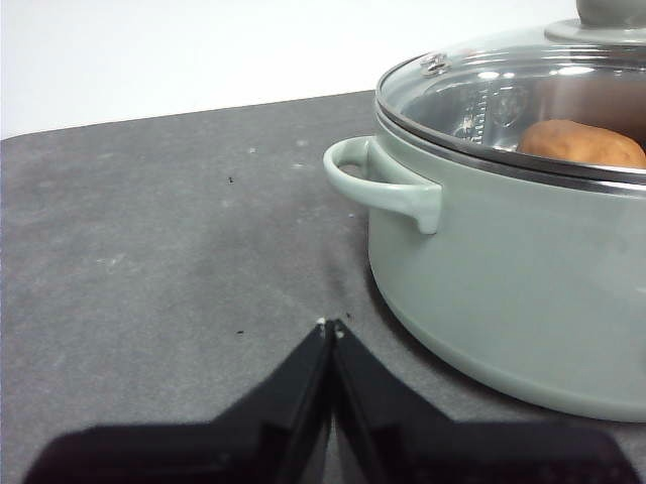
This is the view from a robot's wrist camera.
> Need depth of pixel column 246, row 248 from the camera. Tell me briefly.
I'd say 385 millimeters.
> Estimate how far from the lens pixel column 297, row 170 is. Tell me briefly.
512 millimeters from the camera.
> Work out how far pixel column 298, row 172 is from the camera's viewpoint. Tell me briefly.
Depth: 506 millimeters.
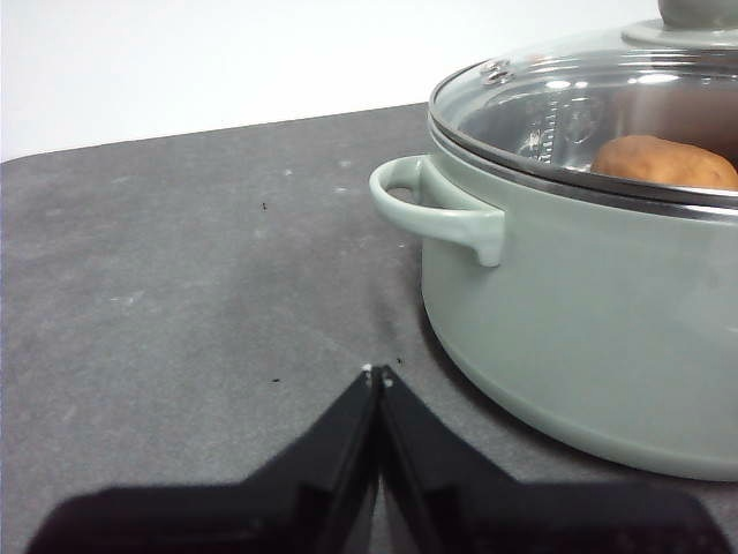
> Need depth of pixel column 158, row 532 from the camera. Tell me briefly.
I'd say 52 millimeters.
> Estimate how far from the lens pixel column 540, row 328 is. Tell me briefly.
203 millimeters from the camera.
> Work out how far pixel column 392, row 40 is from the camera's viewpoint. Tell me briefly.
Depth: 719 millimeters.
